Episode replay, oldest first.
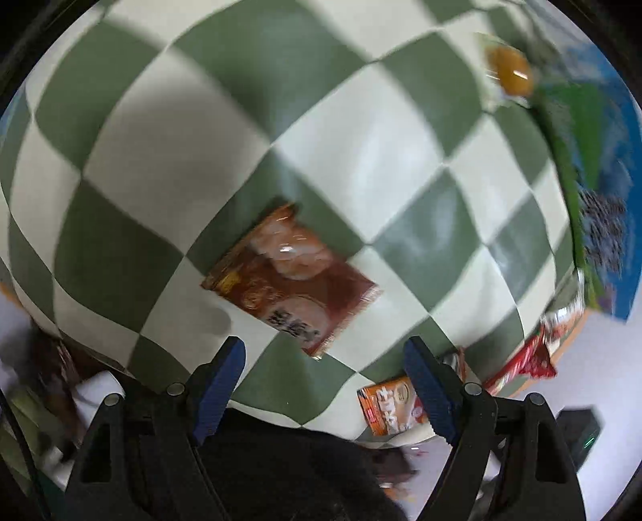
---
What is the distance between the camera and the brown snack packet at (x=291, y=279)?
about 5.4 inches
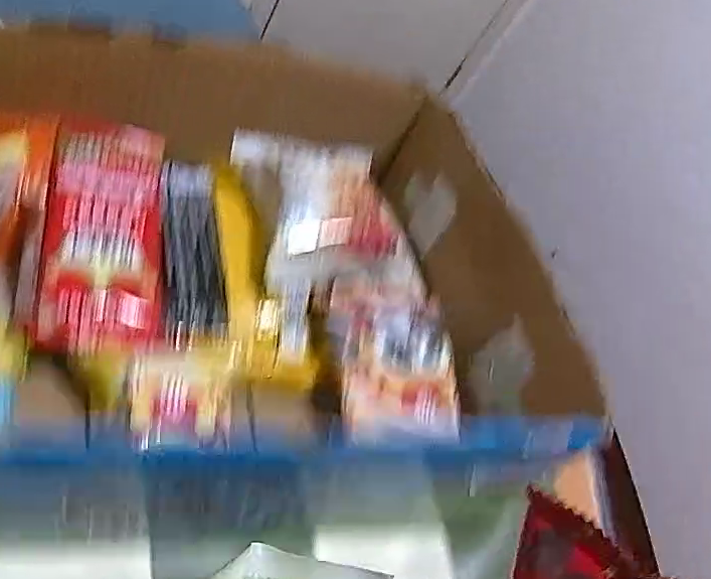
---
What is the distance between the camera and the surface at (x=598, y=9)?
about 67.9 inches
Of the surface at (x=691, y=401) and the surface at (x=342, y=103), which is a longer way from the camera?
the surface at (x=691, y=401)
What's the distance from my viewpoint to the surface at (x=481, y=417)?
about 13.0 inches
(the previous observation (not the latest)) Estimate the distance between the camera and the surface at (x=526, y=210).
about 5.7 inches
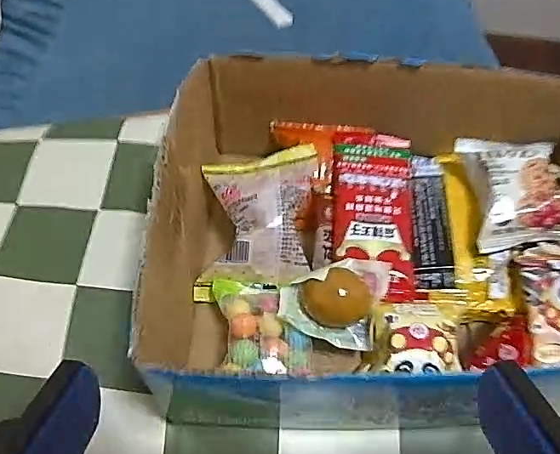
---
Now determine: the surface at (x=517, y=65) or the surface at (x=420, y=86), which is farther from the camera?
the surface at (x=517, y=65)
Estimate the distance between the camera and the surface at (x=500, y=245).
about 13.5 inches
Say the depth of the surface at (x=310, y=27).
about 43.2 inches
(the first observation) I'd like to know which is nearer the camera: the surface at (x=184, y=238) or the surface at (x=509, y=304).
the surface at (x=184, y=238)
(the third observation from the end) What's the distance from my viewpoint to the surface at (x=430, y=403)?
about 3.1 inches
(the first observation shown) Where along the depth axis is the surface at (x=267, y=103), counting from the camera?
about 3.9 inches
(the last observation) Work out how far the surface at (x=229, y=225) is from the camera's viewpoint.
about 15.9 inches
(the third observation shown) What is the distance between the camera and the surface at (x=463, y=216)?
about 14.6 inches
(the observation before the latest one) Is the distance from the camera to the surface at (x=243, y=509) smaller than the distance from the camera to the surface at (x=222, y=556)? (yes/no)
yes
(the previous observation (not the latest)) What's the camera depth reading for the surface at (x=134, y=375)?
about 9.2 inches
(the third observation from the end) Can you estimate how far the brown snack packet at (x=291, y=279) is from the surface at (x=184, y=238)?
about 2.6 inches
